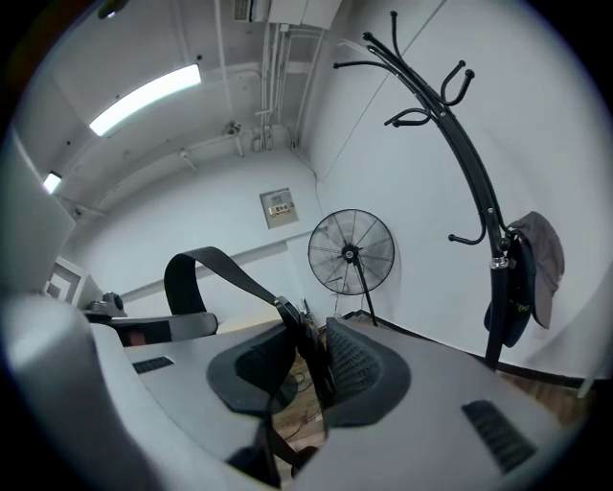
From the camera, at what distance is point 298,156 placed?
2.366 metres

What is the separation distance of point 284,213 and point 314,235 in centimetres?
98.5

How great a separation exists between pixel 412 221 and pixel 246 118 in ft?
7.957

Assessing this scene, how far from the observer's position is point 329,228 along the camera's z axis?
1.397m

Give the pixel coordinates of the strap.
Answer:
[222, 262]

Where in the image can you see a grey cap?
[537, 254]

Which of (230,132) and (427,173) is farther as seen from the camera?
(230,132)

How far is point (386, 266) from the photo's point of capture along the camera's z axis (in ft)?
4.267

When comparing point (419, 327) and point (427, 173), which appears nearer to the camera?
point (427, 173)

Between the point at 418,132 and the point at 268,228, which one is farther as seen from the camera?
the point at 268,228

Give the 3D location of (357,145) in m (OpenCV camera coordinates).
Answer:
(0.477, -1.047, 1.250)

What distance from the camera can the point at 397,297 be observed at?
1.416m

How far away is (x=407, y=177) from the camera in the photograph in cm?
92.3

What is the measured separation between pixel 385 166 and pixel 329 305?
2.090 meters

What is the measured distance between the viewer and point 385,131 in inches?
35.86

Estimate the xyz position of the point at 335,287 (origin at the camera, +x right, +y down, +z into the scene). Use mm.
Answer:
(270, 404, 1511)

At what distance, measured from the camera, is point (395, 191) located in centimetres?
107.2

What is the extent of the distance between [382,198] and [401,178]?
278 mm

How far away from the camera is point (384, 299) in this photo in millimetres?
1653
